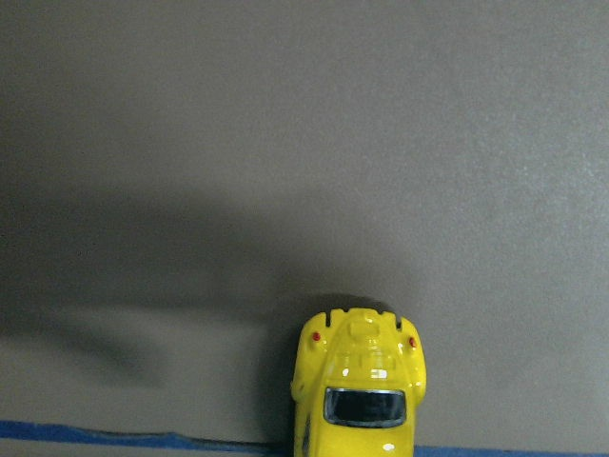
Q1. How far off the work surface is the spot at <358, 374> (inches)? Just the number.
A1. 1.2

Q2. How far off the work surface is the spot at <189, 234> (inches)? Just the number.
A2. 0.0

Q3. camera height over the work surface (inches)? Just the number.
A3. 5.6

